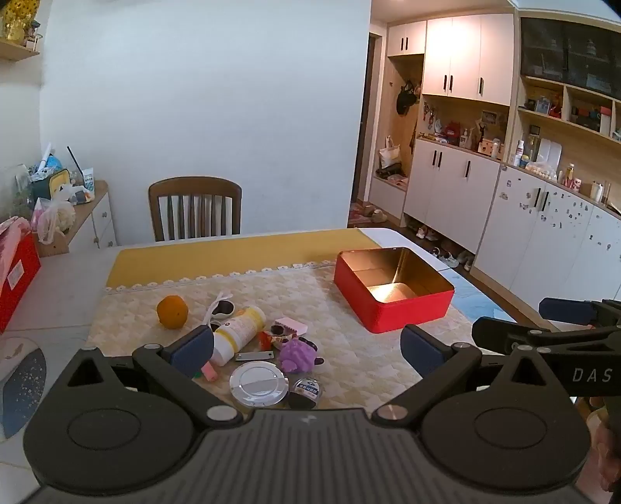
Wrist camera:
Perspective aside, which is larger in reality, the purple toy or the red tin box seen at (391, 287)?
A) the purple toy
B) the red tin box
Answer: B) the red tin box
From the red tin box seen at (391, 287), is the round silver lid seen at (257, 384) down or up in the frame?
A) up
B) down
Answer: B) down
To reach the red tin box seen at (391, 287), which way would the round silver lid need to slide across the image, right or left?
A) right
B) left
Answer: A) right
So if the purple toy seen at (298, 356) were to go to where the red tin box seen at (391, 287) is, what's that move in the camera's left/right, up/down and forward/back?
A) left by 7.8 in, down by 2.5 in and forward by 10.3 in
B) right by 7.8 in, up by 2.5 in and forward by 10.3 in
C) right by 7.8 in, down by 2.5 in and forward by 10.3 in
D) left by 7.8 in, up by 2.5 in and forward by 10.3 in
Answer: B) right by 7.8 in, up by 2.5 in and forward by 10.3 in
Depth from the camera, the round silver lid as reference: is the red tin box seen at (391, 287) closer or farther?
A) farther
B) closer
Answer: A) farther
